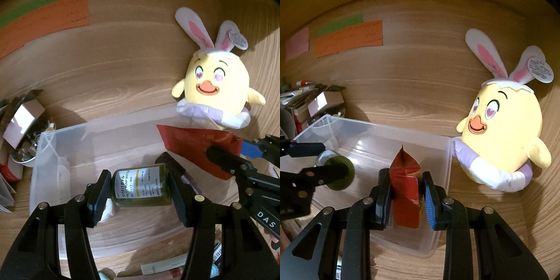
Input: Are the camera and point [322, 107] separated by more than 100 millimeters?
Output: Yes
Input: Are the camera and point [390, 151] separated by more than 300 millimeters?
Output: No
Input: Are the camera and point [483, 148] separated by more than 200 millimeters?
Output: No
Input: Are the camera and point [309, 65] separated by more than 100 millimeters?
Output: Yes
